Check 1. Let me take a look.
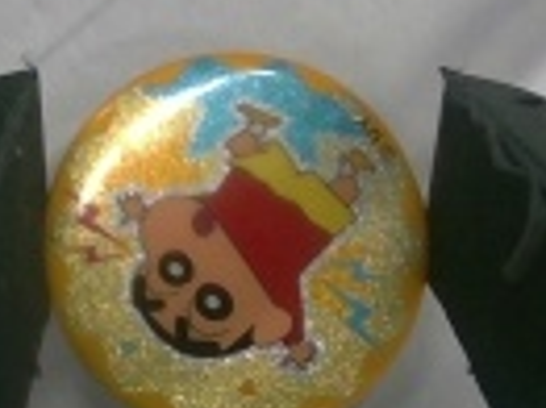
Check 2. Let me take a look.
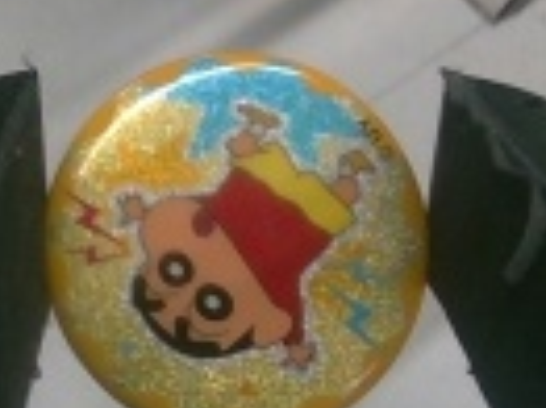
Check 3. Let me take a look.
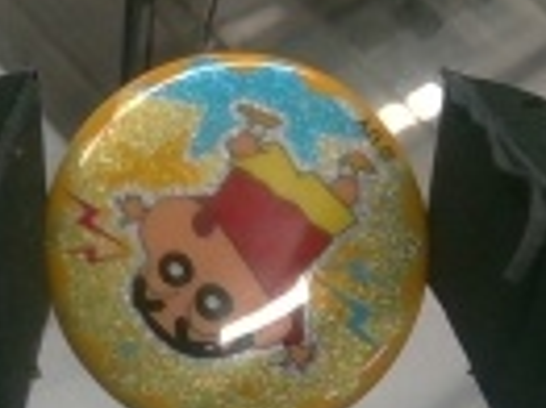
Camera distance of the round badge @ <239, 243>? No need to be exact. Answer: Approximately 92 mm
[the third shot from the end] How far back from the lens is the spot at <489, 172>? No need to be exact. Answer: Approximately 95 mm
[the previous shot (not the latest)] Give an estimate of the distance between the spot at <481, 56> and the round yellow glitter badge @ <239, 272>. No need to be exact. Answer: Approximately 134 mm
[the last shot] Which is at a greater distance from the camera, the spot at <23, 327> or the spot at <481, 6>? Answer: The spot at <481, 6>
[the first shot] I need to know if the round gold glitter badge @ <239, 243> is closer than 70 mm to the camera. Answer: No
